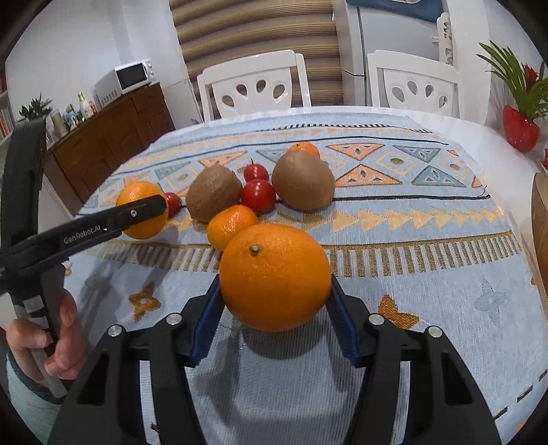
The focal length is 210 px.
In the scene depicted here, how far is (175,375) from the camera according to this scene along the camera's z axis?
0.046 m

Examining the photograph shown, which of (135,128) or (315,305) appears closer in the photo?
(315,305)

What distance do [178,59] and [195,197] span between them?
6.347ft

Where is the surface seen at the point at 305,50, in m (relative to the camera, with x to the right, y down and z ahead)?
(0.239, -1.352, 1.194)

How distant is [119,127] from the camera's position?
3.339ft

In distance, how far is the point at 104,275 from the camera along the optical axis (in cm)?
18.4

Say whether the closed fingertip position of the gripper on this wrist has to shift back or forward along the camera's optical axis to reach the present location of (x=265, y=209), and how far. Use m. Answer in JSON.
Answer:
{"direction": "forward", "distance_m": 0.070}

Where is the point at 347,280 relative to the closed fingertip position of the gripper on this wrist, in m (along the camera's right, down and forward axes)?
(0.052, 0.003, 0.015)

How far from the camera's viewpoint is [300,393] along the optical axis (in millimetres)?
96

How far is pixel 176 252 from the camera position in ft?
0.628

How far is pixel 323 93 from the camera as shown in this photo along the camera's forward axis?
144.9 centimetres

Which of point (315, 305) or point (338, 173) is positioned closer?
point (315, 305)

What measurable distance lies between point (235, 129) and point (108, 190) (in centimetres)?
30.5

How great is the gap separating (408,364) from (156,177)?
400mm

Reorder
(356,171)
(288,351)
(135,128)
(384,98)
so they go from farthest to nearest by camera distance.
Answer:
(135,128)
(384,98)
(356,171)
(288,351)

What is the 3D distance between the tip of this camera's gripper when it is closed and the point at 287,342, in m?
0.040

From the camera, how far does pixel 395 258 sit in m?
0.147

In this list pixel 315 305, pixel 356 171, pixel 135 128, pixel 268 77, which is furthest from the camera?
pixel 135 128

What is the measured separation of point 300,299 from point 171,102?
215.0 cm

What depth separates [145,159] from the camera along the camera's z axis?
1.294 feet

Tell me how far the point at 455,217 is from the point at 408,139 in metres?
0.168

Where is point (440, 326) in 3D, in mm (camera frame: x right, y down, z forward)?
(115, 69, 100)

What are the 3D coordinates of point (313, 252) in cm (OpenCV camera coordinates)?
(1.8, 1.2, 9.5)

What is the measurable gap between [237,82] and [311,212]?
61.6 centimetres

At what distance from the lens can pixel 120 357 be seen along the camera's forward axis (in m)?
0.047

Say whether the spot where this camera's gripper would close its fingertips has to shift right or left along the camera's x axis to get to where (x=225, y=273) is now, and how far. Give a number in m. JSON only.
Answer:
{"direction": "left", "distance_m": 0.024}

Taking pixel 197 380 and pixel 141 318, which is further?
pixel 141 318
